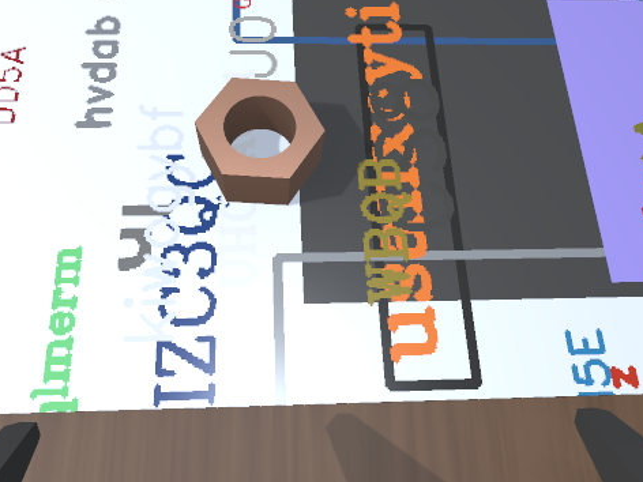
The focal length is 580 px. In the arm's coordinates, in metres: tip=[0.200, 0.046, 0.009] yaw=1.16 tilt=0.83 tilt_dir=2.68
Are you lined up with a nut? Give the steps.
Nut: at (260, 113)
Going straight down, the gripper lands at: (293, 443)
Offset right in the picture: about -0.011 m
Offset up in the picture: about 0.114 m
Picture right, in the arm's axes = (cos(yaw), sin(yaw)) = (cos(1.16), sin(1.16)) = (0.399, 0.917)
Picture up, in the arm's axes = (-sin(yaw), cos(yaw)) = (-0.917, 0.399)
Move = offset right * picture right + offset up * picture up = -0.011 * (0.399, 0.917) + 0.114 * (-0.917, 0.399) = (-0.109, 0.035) m
Target = tip + move = (0.200, 0.046) + (-0.109, 0.035) = (0.091, 0.081) m
Length of the move = sqrt((-0.109)^2 + 0.035^2) = 0.114 m
Lined up (within 0.02 m)? 0.114 >= 0.02, so no
